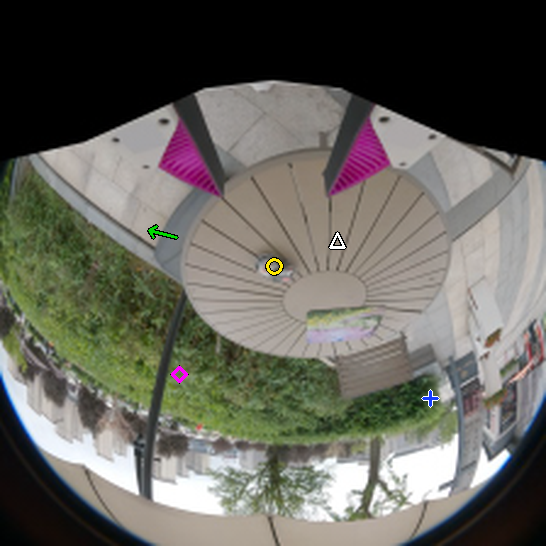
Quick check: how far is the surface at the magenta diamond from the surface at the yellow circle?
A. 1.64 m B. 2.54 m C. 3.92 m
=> A
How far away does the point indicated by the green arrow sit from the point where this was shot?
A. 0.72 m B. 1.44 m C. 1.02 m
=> B
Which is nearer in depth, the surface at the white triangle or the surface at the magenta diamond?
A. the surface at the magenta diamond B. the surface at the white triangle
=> B
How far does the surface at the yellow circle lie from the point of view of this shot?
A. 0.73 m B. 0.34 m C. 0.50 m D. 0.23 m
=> C
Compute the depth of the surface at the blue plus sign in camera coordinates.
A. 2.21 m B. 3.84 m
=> A
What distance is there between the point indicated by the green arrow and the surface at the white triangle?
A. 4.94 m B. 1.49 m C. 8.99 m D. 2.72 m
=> B
